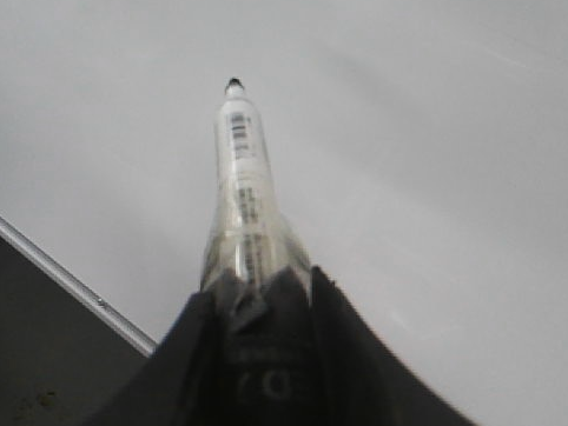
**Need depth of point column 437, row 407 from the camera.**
7.7 cm

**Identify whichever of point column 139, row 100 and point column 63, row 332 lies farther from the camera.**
Point column 63, row 332

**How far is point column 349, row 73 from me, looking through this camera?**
29.8 cm

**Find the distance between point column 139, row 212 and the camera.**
40.9 cm

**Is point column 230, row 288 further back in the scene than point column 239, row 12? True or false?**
False

